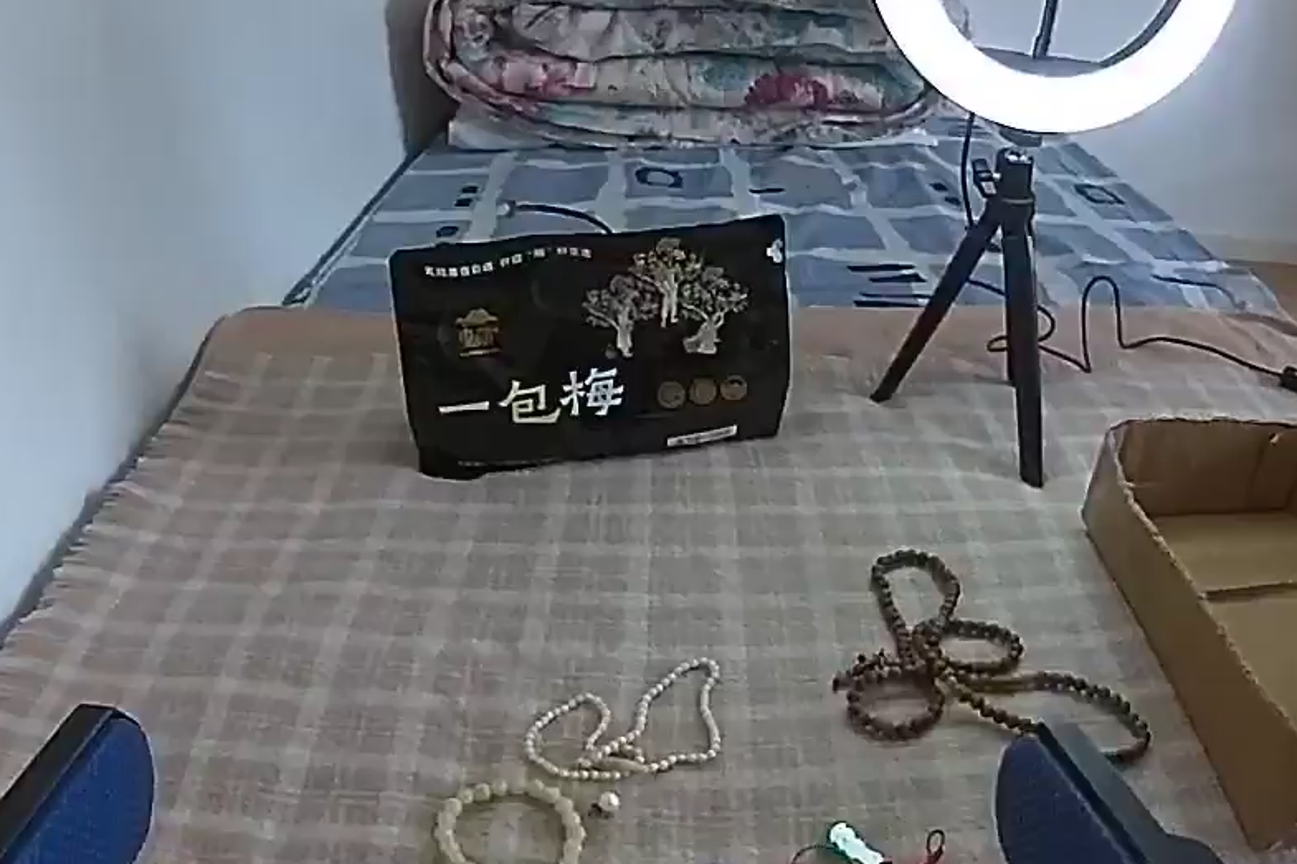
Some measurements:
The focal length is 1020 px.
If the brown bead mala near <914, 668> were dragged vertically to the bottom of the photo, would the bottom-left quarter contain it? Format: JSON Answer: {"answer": "no"}
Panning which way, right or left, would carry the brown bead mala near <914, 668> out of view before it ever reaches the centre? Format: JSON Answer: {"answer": "left"}
